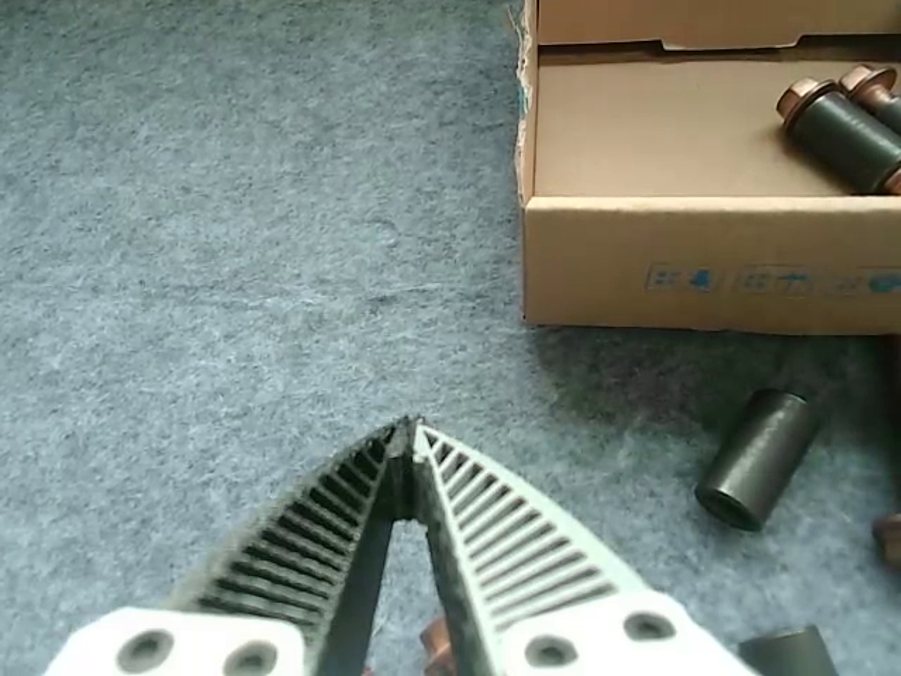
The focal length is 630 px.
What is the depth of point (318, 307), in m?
0.217
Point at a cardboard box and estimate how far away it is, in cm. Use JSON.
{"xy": [673, 211], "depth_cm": 14.6}
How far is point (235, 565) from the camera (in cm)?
8.7
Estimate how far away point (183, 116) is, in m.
0.276
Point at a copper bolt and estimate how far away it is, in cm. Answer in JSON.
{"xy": [867, 85], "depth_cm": 21.0}
